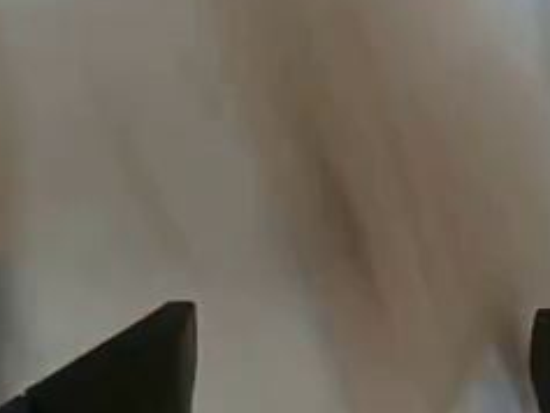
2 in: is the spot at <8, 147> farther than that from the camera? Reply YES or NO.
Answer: YES
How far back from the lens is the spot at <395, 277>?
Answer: 12.0 cm
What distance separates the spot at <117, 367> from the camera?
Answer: 8.3 cm
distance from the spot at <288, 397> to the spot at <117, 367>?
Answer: 5.0 cm
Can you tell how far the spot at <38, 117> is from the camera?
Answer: 11.6 cm
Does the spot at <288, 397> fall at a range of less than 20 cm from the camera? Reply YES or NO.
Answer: YES
